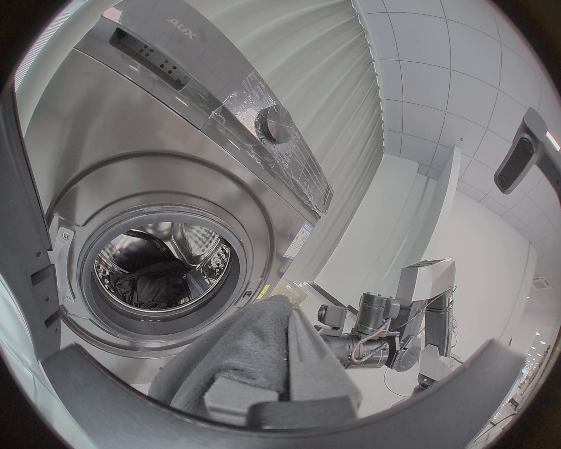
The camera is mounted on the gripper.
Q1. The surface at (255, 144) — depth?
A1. 7.9 inches

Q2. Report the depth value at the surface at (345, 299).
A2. 84.6 inches

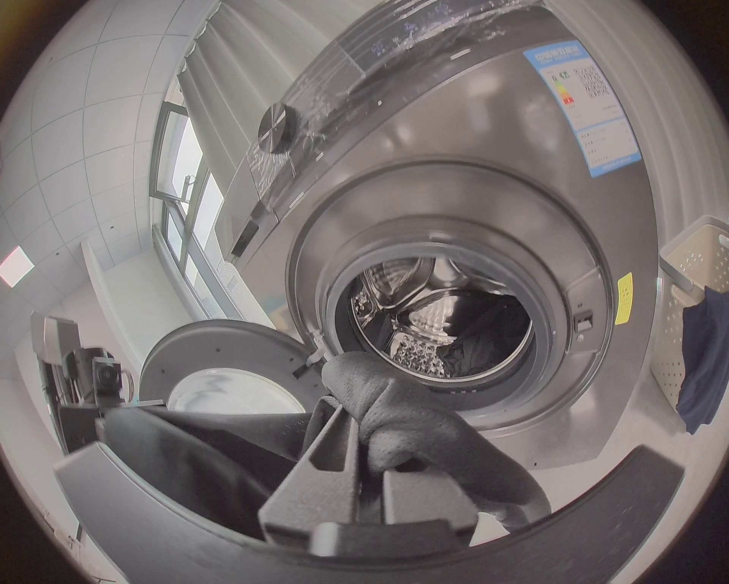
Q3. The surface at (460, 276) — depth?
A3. 18.1 inches

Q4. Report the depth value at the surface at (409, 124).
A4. 5.1 inches

